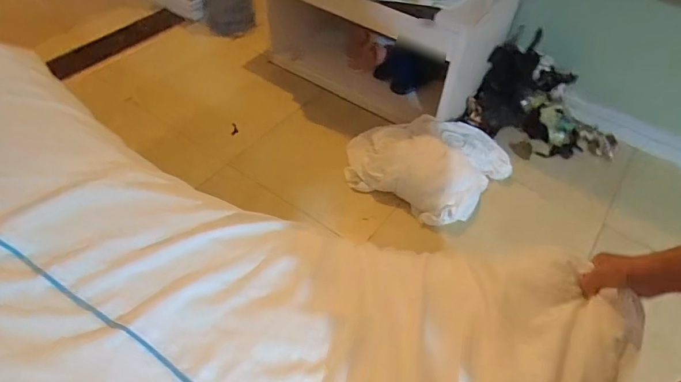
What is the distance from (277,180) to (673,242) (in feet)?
4.404

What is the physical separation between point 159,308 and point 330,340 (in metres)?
0.252

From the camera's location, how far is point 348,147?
5.371ft

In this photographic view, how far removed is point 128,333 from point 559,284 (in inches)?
23.65

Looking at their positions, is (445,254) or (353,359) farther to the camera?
(445,254)

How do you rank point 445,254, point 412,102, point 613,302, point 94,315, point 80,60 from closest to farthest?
point 613,302
point 94,315
point 445,254
point 412,102
point 80,60

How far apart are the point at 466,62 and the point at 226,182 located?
3.410 ft

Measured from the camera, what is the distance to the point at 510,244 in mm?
1360

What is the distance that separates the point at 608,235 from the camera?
1.436 meters

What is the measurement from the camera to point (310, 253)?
0.706 m

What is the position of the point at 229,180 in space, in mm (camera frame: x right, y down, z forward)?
(-408, -39, 1565)

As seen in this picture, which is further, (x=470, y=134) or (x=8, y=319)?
(x=470, y=134)

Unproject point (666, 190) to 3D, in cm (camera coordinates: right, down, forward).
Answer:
(121.3, -0.3, 158.0)

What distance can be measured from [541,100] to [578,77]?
15.3cm

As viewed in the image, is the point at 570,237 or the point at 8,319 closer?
the point at 8,319

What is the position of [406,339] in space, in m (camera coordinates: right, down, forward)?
(0.088, 0.199, 0.569)

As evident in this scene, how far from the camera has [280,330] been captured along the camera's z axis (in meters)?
0.600

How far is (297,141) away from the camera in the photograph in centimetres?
164.6

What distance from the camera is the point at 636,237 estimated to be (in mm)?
1424

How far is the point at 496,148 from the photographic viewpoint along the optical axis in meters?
1.613

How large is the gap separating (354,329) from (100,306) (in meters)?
0.371

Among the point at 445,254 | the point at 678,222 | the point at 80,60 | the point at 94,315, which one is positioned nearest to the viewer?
the point at 94,315

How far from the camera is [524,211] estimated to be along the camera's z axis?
4.908 ft
